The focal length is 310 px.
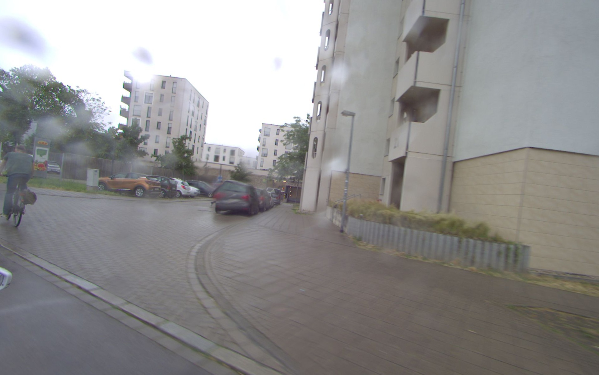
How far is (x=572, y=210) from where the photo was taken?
8079mm

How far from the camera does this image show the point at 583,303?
5697 mm

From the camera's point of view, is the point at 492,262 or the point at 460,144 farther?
the point at 460,144

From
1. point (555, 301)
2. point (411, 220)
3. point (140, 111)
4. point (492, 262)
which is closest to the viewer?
point (555, 301)

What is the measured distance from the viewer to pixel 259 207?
18574 millimetres

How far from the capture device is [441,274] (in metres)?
7.00

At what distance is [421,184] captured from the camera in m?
11.9

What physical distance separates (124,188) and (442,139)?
18.9 metres

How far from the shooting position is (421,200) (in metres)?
11.9

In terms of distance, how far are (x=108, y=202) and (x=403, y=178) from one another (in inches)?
543

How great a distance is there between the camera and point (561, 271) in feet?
26.7

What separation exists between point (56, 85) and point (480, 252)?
8579cm

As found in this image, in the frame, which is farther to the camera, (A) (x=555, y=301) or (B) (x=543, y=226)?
(B) (x=543, y=226)

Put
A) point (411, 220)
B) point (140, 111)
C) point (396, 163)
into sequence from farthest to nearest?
point (140, 111), point (396, 163), point (411, 220)

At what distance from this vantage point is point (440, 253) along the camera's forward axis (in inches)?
332

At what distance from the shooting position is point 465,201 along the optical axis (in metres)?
10.9

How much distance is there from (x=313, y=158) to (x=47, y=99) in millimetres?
68422

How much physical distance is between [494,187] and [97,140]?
48230 mm

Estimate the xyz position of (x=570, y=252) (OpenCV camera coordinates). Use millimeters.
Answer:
(7087, 1421, 8092)

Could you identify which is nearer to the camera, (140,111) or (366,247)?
(366,247)

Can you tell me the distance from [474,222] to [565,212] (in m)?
2.11

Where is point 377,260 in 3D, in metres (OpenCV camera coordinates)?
(1.92, 1.55, 7.69)

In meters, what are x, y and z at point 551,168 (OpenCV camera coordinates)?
(6.60, -0.69, 8.10)
